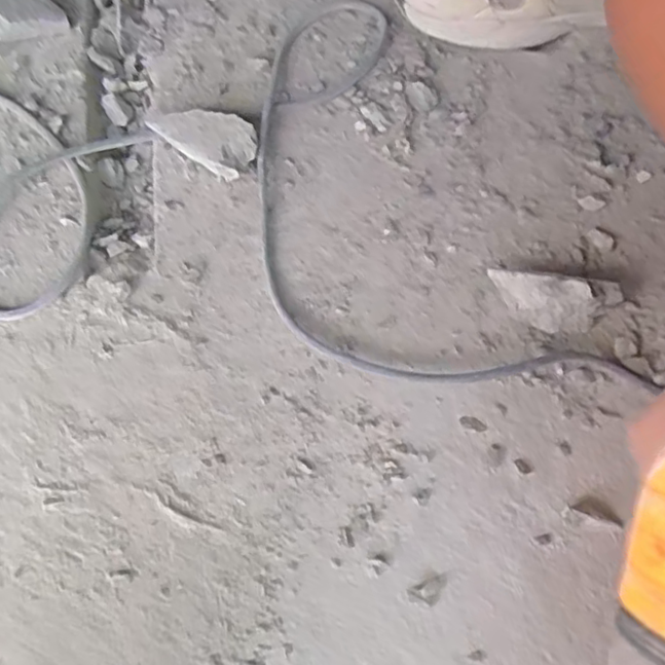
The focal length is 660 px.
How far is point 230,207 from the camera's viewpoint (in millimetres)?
518

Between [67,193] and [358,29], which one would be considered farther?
[358,29]

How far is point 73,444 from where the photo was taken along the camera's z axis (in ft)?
1.479

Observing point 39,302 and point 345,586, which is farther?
point 39,302

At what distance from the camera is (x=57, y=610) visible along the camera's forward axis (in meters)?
0.412

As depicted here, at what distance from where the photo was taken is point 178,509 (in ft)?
1.424

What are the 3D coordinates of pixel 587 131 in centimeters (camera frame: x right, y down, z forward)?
(20.6, -16.3, 53.8)

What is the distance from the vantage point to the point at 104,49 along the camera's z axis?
23.44 inches

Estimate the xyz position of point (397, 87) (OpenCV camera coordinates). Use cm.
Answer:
(5.3, -20.3, 54.3)

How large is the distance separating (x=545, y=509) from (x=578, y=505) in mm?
22

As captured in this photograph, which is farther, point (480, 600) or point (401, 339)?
point (401, 339)

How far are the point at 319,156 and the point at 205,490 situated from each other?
0.275 m

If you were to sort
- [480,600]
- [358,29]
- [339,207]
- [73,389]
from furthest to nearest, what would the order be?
[358,29] > [339,207] > [73,389] > [480,600]

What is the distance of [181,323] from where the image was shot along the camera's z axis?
18.96 inches

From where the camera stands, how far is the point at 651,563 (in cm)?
25.2

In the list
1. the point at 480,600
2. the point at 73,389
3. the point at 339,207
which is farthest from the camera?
the point at 339,207

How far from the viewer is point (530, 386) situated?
1.519ft

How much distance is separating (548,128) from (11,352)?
1.490ft

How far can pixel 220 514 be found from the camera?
1.420 ft

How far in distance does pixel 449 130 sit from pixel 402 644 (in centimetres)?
38.5

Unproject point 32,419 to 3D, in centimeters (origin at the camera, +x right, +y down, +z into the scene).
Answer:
(-21.2, 6.2, 45.8)

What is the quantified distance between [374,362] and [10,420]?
0.260 m

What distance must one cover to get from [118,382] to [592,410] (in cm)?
33.0
